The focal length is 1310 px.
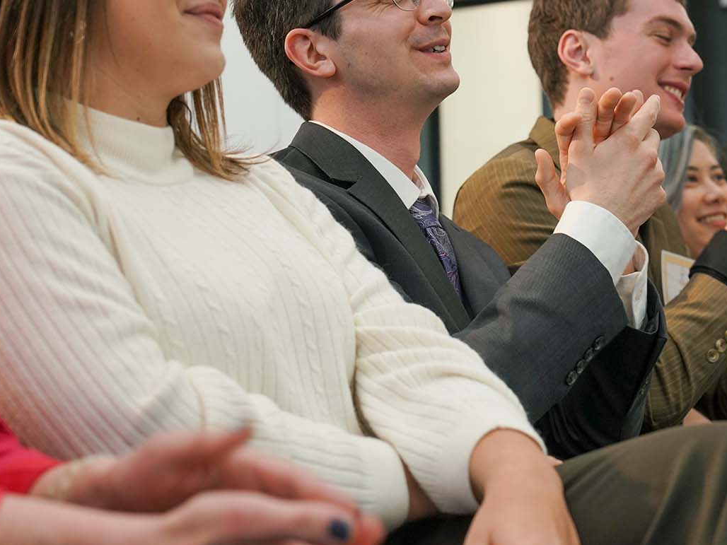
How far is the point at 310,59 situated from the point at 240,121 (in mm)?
2773

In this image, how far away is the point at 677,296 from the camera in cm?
203

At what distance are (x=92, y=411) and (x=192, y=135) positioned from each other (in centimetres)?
49

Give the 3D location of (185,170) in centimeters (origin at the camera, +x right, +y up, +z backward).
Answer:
(-19, 11, -143)

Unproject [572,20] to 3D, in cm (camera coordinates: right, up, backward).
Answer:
(44, 54, -277)

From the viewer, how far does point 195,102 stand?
1.52m

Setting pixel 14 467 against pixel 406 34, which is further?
pixel 406 34

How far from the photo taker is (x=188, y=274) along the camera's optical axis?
124cm

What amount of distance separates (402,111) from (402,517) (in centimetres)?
114

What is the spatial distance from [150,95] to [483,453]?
0.53 metres

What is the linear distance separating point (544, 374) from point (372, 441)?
35cm

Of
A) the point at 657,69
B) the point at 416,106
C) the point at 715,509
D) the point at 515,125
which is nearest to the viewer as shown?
the point at 715,509

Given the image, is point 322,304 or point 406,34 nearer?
point 322,304

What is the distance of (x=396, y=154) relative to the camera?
223cm

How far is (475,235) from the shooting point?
2150mm

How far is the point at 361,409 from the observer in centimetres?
136

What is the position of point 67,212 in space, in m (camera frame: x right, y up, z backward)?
(-0.26, 0.05, -1.17)

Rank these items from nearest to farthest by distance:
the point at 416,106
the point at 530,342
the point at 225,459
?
the point at 225,459
the point at 530,342
the point at 416,106

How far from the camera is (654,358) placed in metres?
1.67

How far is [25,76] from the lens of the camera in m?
1.32

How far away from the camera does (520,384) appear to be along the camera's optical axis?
1.46 meters

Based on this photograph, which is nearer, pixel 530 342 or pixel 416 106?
pixel 530 342

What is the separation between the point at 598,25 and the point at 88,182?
5.71 ft
